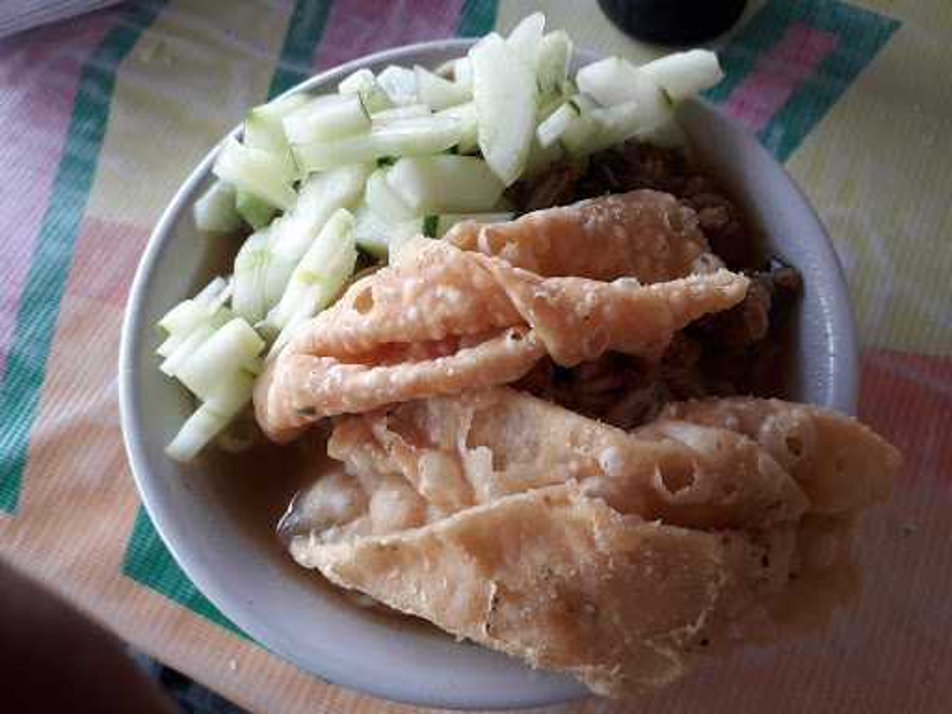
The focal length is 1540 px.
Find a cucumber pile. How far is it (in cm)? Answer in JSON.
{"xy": [387, 186], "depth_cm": 34.8}
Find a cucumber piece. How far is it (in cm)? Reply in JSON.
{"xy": [383, 144], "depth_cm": 35.1}
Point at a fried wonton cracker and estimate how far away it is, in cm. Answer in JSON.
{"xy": [592, 528], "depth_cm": 29.0}
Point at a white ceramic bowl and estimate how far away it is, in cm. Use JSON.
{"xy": [298, 592], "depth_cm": 33.1}
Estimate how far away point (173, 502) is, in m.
0.34
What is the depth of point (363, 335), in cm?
31.6
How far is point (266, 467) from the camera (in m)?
0.35
